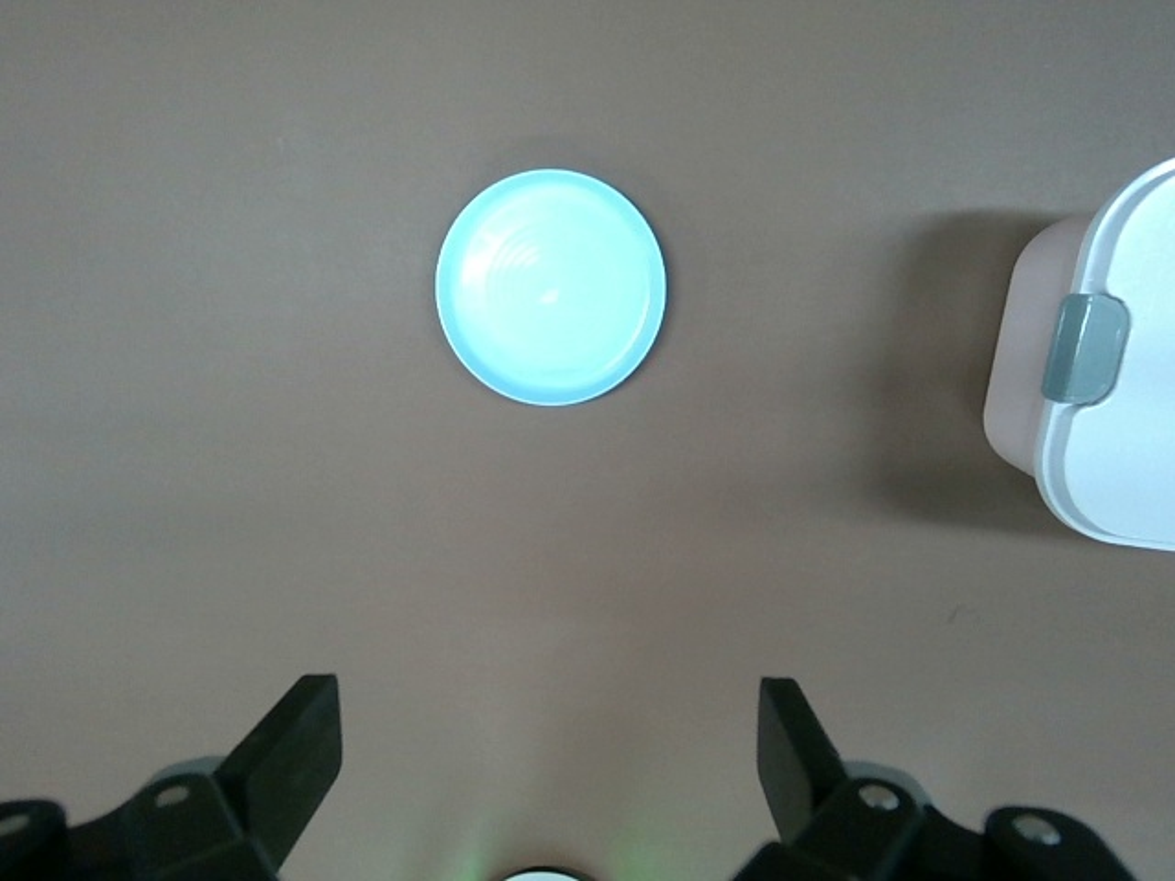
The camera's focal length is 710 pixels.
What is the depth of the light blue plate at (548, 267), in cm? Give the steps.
Actual size ≈ 18.4 cm
Opposite edges: (551, 171), (551, 404)
Size in pixels = 404 - 171 = 233 px
Distance from the camera = focal length * actual size / size in pixels = 710 * 18.4 / 233 = 56.1 cm
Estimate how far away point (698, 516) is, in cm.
61.8
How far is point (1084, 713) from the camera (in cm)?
63.4
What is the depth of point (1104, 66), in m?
0.526
